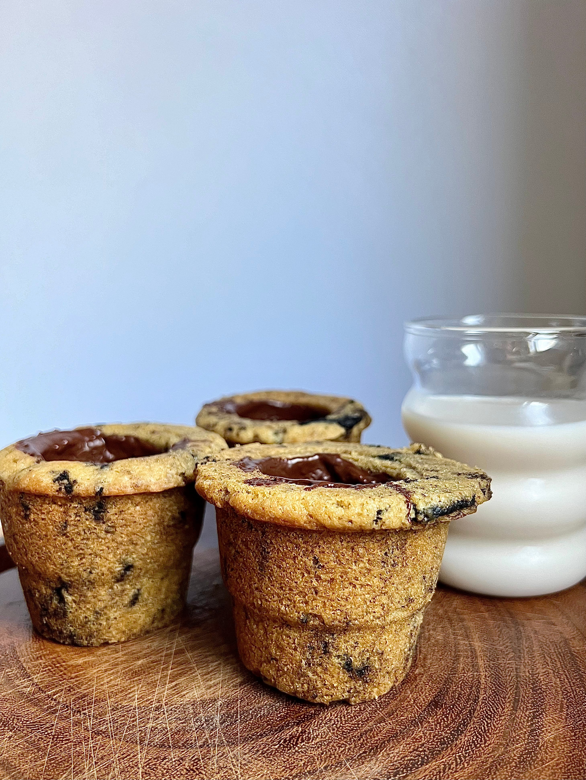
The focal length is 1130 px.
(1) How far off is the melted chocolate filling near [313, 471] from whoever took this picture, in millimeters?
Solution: 316mm
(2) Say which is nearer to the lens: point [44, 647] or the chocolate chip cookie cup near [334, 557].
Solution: the chocolate chip cookie cup near [334, 557]
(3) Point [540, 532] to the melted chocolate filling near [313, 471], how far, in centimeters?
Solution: 7.5cm
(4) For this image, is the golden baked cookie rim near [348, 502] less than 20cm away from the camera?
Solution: no
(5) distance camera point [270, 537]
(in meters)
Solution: 0.279m
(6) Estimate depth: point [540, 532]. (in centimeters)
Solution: 33.9cm
